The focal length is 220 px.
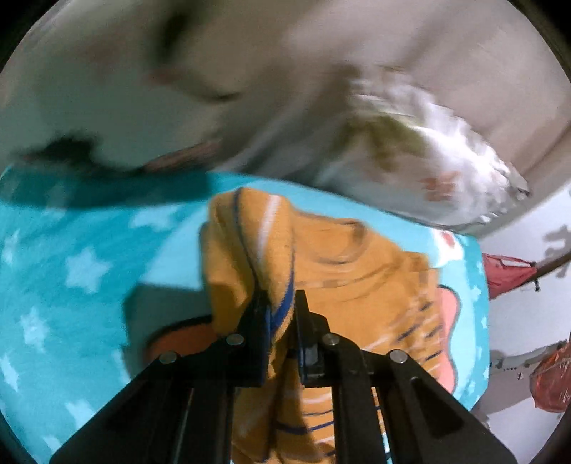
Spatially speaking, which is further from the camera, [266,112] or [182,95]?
[266,112]

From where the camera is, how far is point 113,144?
122 mm

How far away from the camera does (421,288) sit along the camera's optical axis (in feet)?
0.85

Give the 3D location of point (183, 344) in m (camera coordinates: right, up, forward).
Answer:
(-0.090, -0.097, 0.166)

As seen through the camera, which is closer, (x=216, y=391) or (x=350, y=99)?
(x=216, y=391)

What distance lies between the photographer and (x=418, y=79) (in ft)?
0.46

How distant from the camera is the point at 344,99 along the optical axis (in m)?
0.18

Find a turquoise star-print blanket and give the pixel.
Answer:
[71, 250]

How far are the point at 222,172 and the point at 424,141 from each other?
0.24m

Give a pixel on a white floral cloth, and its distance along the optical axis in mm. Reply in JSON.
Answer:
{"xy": [446, 171], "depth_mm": 214}

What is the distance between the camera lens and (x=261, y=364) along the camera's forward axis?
6.2cm

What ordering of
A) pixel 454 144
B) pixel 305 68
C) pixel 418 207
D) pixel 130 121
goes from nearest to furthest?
pixel 130 121, pixel 305 68, pixel 454 144, pixel 418 207

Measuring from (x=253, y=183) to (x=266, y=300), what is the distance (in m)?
0.20

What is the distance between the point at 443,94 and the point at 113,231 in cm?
39.4

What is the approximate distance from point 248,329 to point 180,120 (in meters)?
0.16

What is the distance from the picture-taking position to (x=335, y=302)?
21.9 centimetres

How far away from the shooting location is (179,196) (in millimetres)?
219

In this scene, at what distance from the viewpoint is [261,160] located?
11.11 inches

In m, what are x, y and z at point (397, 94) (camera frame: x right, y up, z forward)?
(0.104, 0.132, 0.149)
